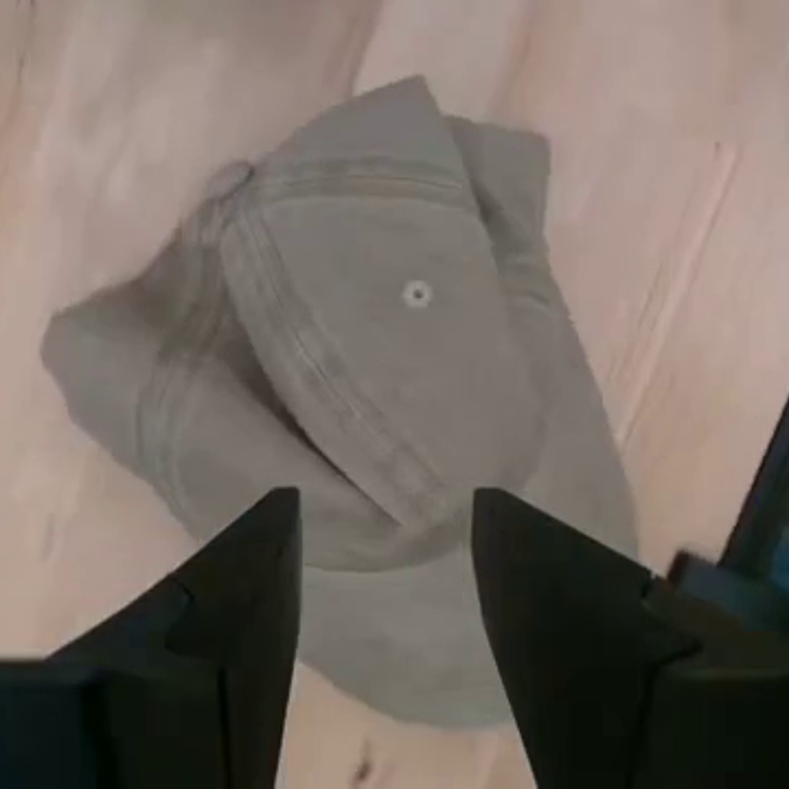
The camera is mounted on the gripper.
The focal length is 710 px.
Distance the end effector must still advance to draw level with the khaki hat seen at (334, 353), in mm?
The axial distance from the jaws to the khaki hat seen at (334, 353) is 97 mm.
